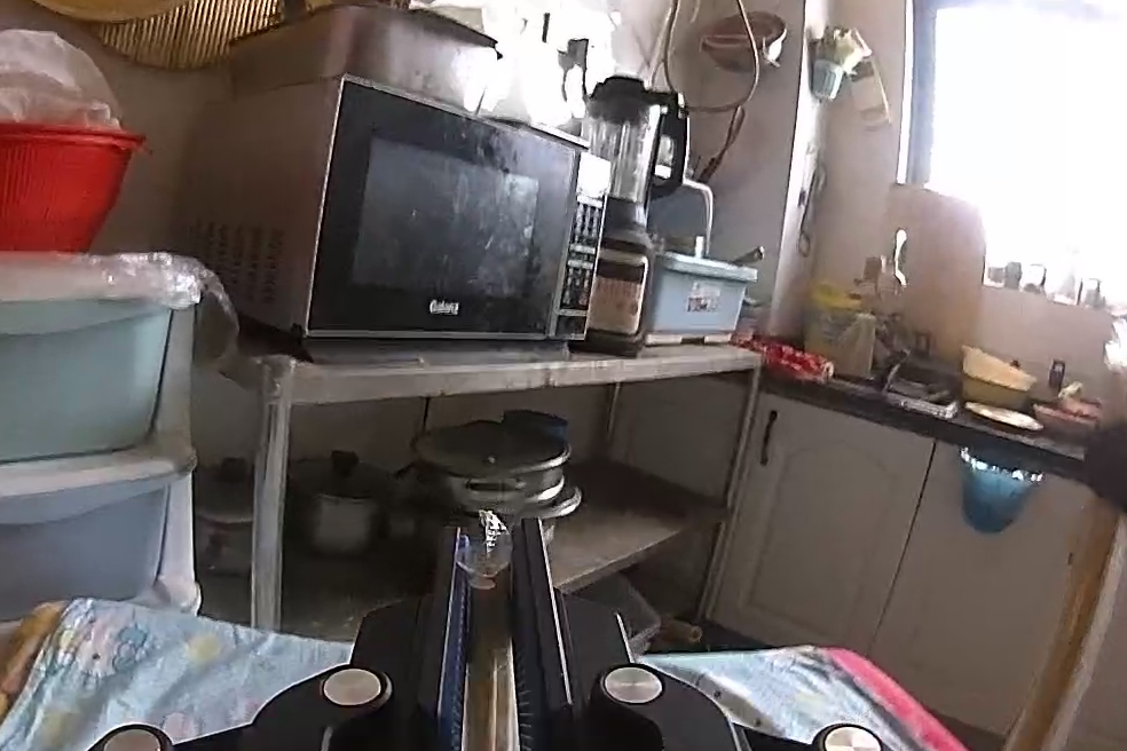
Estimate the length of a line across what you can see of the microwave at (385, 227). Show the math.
True size ~ 25.5 cm
Edges: (366, 337), (409, 95)
Size in pixels = sqrt((409 - 366)**2 + (337 - 95)**2) = 246 px
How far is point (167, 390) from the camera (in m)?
0.632
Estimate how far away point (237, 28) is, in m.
0.833
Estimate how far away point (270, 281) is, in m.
0.692
